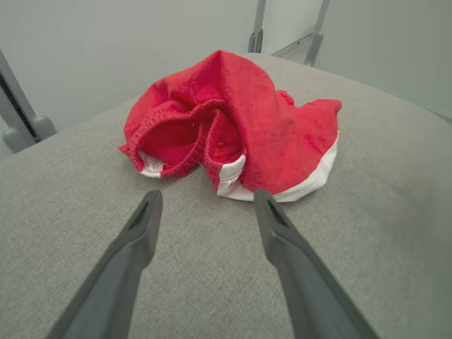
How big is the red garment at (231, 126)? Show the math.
True span ≈ 22.4 cm
Endpoints: (137, 101), (336, 154)
Apparent span = √((336 - 137)² + (154 - 101)²) = 206 px
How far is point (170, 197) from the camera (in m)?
0.22
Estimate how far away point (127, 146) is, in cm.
22.3
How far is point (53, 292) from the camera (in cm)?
16.3
